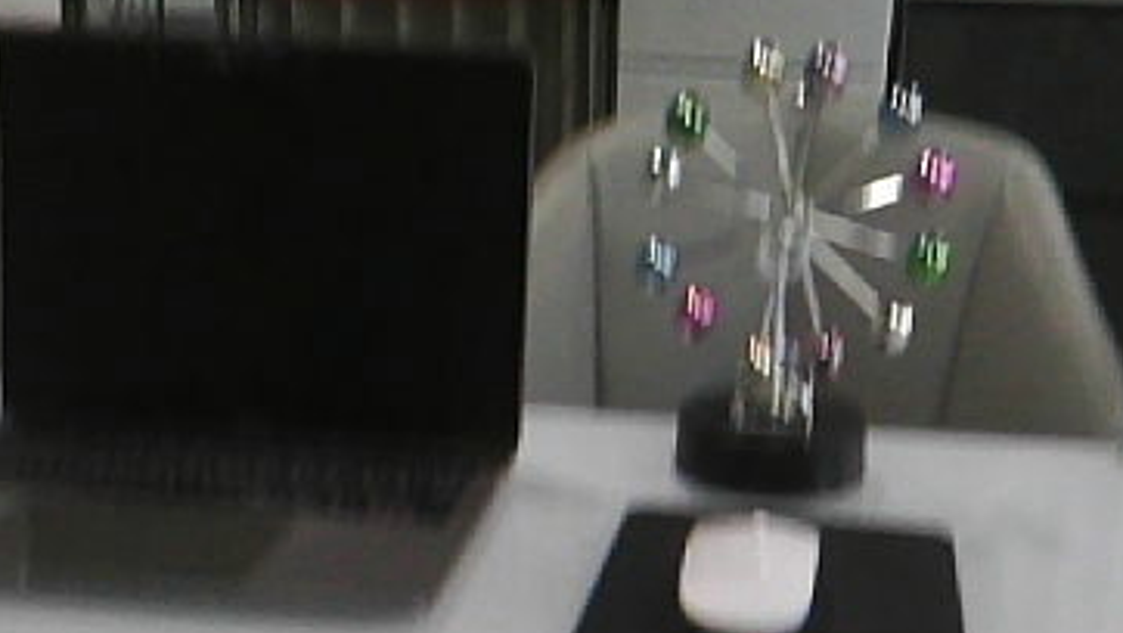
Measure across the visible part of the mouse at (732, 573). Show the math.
Real span ≈ 5.7 cm
Opposite edges: (680, 566), (813, 584)
Apparent span = √((813 − 680)² + (584 − 566)²) = 134 px
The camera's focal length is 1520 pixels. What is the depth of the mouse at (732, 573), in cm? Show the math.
Depth = focal length × real span / apparent span = 1520 × 5.7 / 134 = 64.7 cm
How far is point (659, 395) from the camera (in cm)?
106.3
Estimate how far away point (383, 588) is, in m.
0.656
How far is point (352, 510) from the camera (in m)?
0.740
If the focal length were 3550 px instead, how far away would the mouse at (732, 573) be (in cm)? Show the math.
Depth = focal length × real span / apparent span = 3550 × 5.7 / 134 = 151.0 cm
